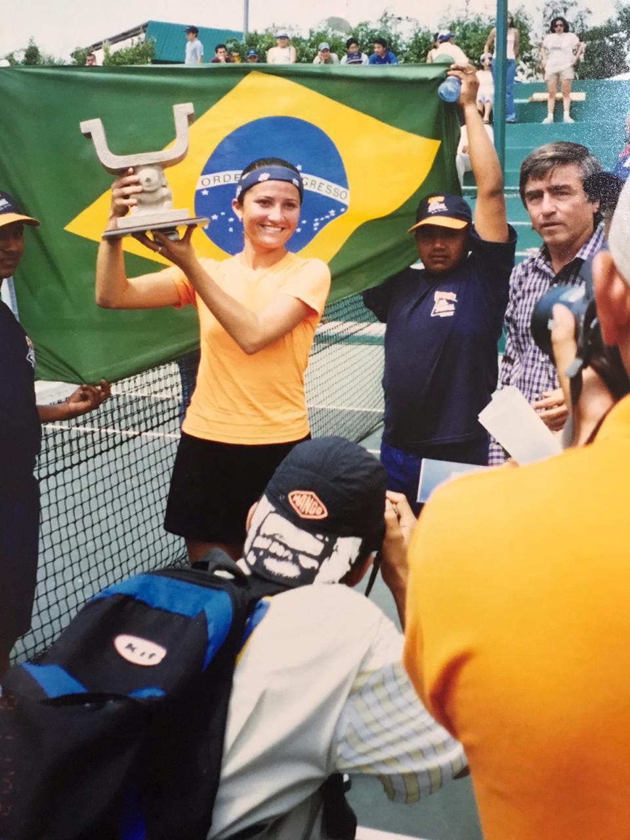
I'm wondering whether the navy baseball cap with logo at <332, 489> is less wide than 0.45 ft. No
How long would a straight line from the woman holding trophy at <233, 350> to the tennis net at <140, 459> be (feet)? ~4 ft
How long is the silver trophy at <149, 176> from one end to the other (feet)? ~1 ft
